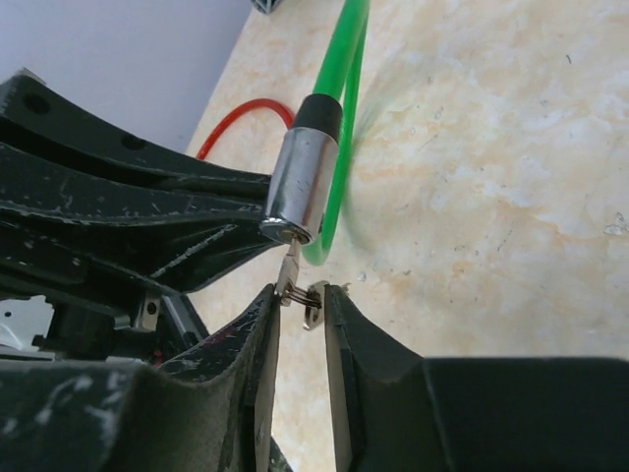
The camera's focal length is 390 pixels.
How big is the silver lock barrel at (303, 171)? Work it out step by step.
Physical size ≈ 6.0 cm
Endpoints: (286, 243), (322, 94)
Size in the image = sqrt((322 - 286)^2 + (243 - 94)^2) = 153 px
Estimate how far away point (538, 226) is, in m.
0.230
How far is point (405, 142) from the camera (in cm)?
32.5
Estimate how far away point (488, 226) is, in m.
0.252
